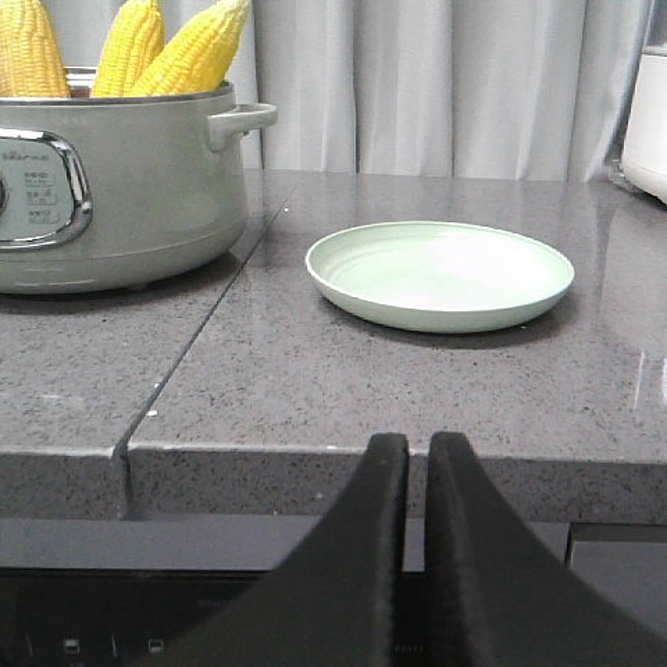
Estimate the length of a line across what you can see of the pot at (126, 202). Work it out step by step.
Actual span ≈ 12.1 cm
Endpoints: (126, 99), (126, 285)
Span in pixels = 285 − 99 = 186 px
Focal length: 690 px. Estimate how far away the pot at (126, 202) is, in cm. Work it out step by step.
Distance from the camera = focal length × actual span ÷ span in pixels = 690 × 12.1 ÷ 186 = 44.9 cm
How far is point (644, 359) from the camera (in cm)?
43.9
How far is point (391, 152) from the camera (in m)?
0.924
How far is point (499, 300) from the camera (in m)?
0.499
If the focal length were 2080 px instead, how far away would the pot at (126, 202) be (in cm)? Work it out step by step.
Distance from the camera = focal length × actual span ÷ span in pixels = 2080 × 12.1 ÷ 186 = 135.3 cm
